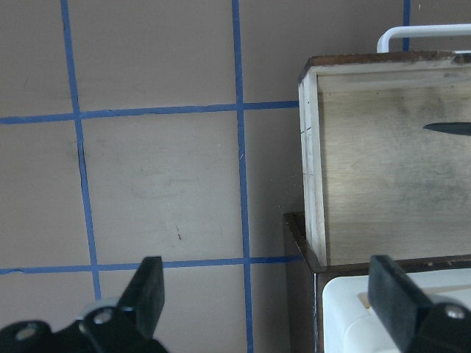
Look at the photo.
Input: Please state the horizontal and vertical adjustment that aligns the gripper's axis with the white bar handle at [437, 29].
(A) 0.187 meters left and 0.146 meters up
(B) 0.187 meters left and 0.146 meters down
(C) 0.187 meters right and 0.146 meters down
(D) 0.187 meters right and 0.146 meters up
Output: D
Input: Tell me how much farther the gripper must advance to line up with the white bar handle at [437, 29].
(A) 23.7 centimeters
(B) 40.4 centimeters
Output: A
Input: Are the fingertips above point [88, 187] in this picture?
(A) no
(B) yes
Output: A
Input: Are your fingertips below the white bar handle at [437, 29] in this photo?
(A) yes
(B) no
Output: A
